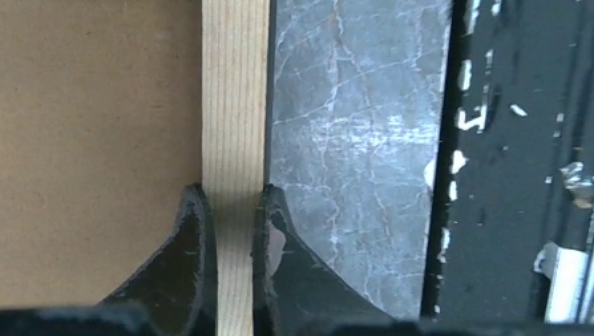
- Which is closest to the camera between point (19, 31) and point (529, 44)?
= point (19, 31)
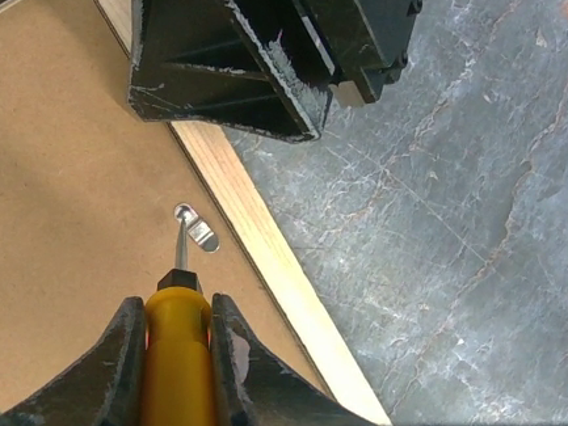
- Which is closest to the camera between point (369, 203) and point (62, 53)?
= point (62, 53)
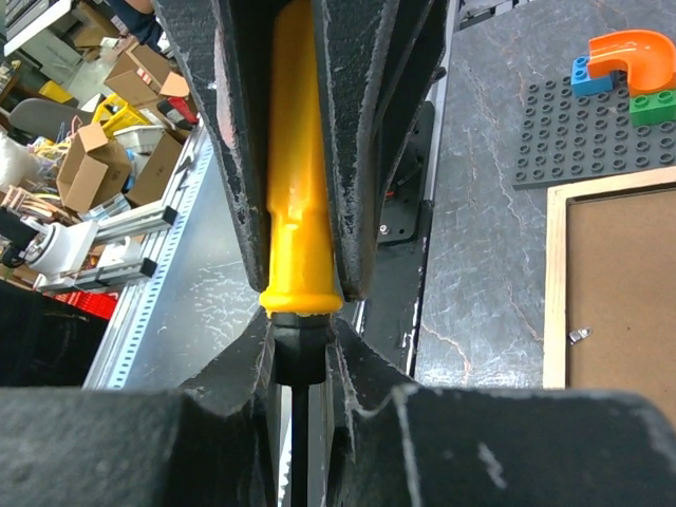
- Which is closest to the camera between point (327, 149) and point (145, 177)?
= point (327, 149)
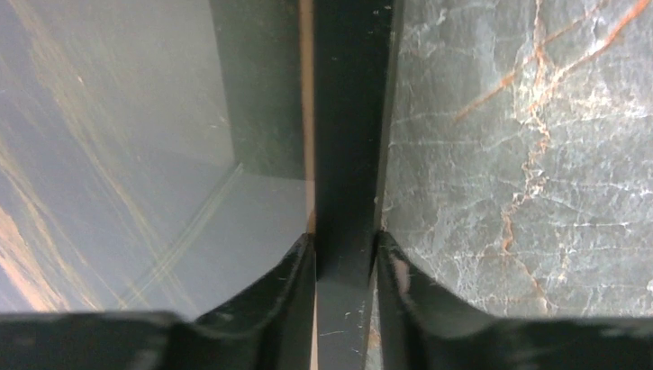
- Which is closest to the camera between point (496, 194) and point (100, 237)?
= point (496, 194)
